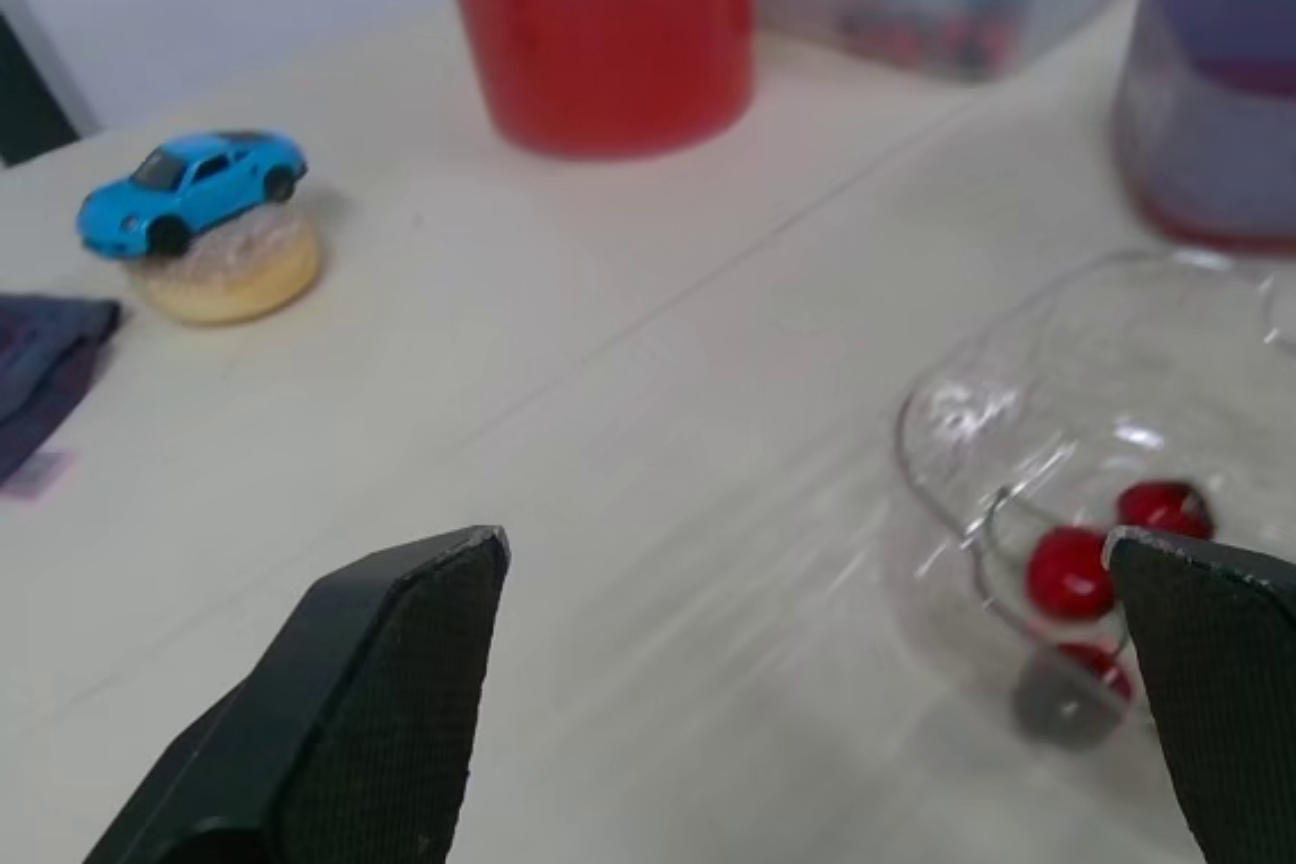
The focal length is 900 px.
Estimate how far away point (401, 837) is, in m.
0.071
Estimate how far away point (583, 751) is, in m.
0.257
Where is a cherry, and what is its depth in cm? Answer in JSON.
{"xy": [1069, 585], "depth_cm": 26.5}
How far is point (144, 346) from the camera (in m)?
0.396
